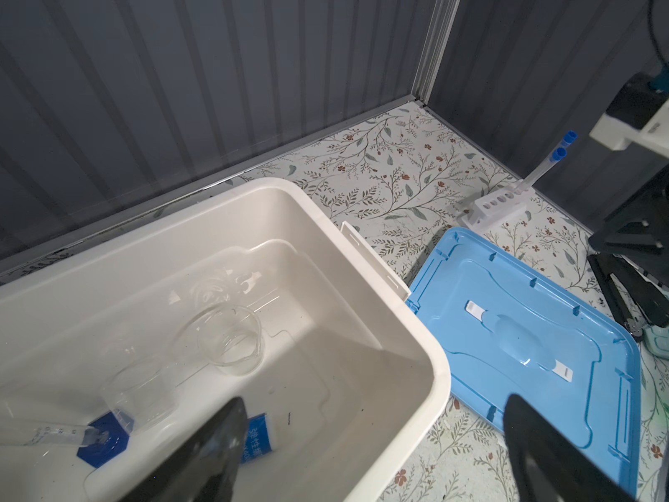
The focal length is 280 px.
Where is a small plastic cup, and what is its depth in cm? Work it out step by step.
Pixel: (138, 393)
Endpoints: (127, 366), (162, 419)
Apparent size = √((162 - 127)² + (419 - 366)²) = 64 px
Actual size ≈ 6.4 cm
Depth = focal length × actual size / apparent size = 280 × 6.4 / 64 = 28.0 cm
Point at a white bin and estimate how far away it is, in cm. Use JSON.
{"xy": [353, 373], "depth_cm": 34.3}
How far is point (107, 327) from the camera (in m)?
0.233
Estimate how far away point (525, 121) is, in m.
0.634
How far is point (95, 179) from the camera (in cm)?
38.4
